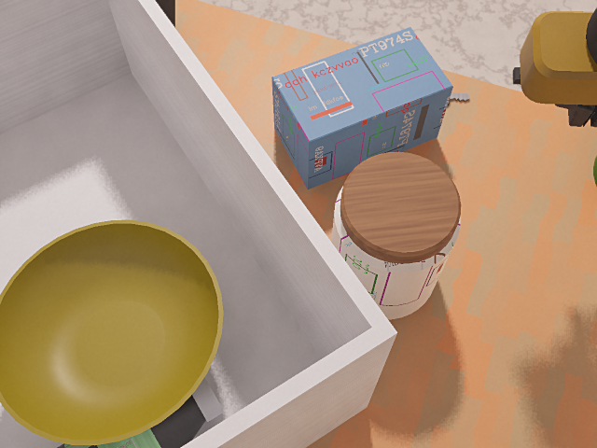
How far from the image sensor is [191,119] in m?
0.488

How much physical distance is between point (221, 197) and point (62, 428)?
0.208 meters

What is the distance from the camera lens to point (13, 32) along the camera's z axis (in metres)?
0.525

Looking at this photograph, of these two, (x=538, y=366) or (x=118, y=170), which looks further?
(x=118, y=170)

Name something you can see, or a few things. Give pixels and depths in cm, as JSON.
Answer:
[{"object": "bowl", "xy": [106, 331], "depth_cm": 47.9}, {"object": "box", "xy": [359, 105], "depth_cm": 52.9}, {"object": "jar", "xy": [396, 228], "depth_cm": 43.0}]

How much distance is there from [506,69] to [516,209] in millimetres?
1056

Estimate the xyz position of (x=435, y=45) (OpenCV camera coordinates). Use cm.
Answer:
(31.6, -41.4, 156.1)

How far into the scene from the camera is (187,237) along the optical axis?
553 mm

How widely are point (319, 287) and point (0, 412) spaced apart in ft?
0.864

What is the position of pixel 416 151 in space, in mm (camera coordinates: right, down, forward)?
(104, -64, 596)

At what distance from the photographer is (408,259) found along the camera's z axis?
1.404 feet

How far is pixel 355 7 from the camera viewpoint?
161.5cm

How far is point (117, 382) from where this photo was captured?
1.511 feet

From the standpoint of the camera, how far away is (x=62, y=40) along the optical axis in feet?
1.831

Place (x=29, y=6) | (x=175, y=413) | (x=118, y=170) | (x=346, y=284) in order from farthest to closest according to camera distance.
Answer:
(x=118, y=170) > (x=29, y=6) > (x=175, y=413) > (x=346, y=284)

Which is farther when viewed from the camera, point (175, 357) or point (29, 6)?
point (29, 6)

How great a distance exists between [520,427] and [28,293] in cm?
36.3

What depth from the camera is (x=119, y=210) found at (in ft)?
1.854
